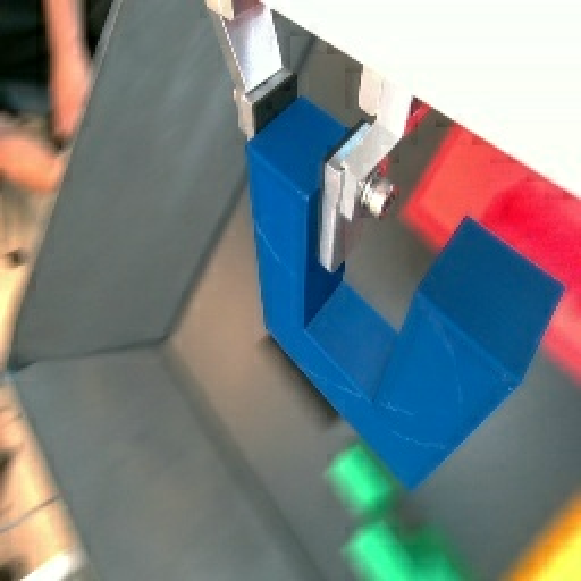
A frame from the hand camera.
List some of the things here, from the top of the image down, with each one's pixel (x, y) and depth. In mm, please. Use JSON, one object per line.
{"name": "red plastic block", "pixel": [468, 175], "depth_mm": 338}
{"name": "green plastic object", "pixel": [357, 477], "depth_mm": 394}
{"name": "green plastic object", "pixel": [377, 552], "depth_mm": 330}

